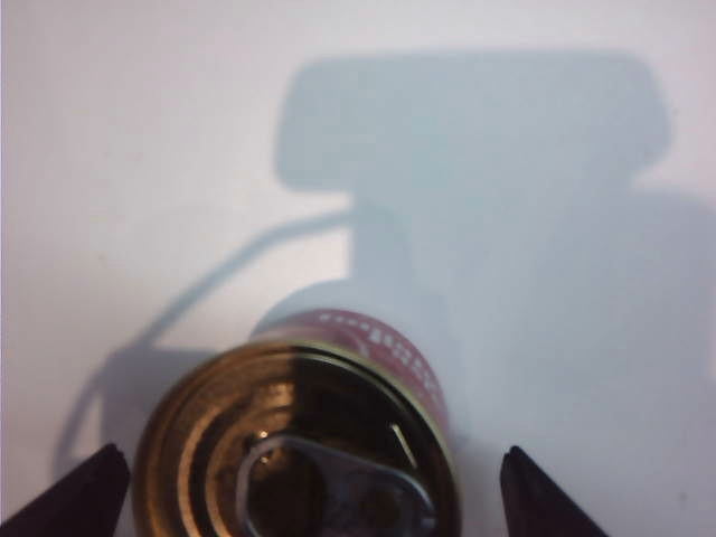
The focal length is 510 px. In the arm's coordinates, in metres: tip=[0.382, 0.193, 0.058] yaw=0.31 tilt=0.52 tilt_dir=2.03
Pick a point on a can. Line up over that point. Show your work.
Can: pixel (309, 431)
Where the gripper would land: (316, 464)
Offset right in the picture ≈ 0.000 m
Offset up in the picture ≈ 0.011 m
Picture right, in the arm's axes = (cos(yaw), sin(yaw)) = (cos(0.31), sin(0.31)) = (0.952, 0.305)
Picture up, in the arm's axes = (-sin(yaw), cos(yaw)) = (-0.305, 0.952)
Move = offset right × picture right + offset up × picture up = 0.000 × (0.952, 0.305) + 0.011 × (-0.305, 0.952) = (-0.003, 0.010) m
New position = tip + move = (0.382, 0.193) + (-0.003, 0.010) = (0.379, 0.203) m
Length of the move = √((-0.003)² + 0.010²) = 0.010 m
Lined up already (within 0.02 m)? 0.010 < 0.02, so yes
